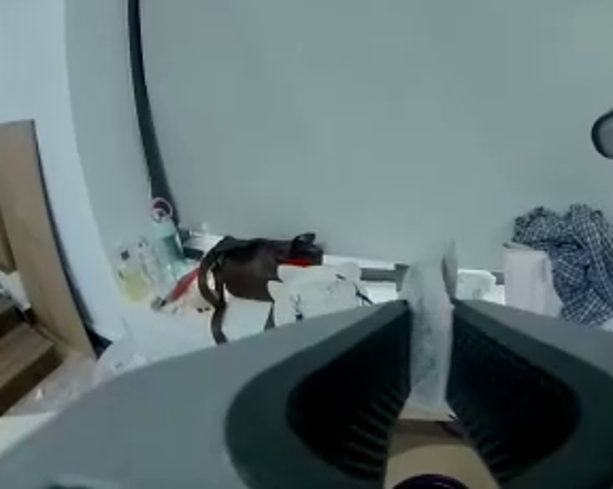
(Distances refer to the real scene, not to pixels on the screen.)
Work out how far point (390, 230) is from point (388, 232).
0.4 inches
Work out how far point (369, 222) is from point (499, 92).
19.3 inches
Using depth, how far is point (141, 319) from point (239, 20)?
39.6 inches
Depth estimate for point (141, 319), please.
45.5 inches
which one is more distant point (594, 311) or point (369, 222)
Point (369, 222)
From the camera, how far is point (388, 232)?
34.7 inches
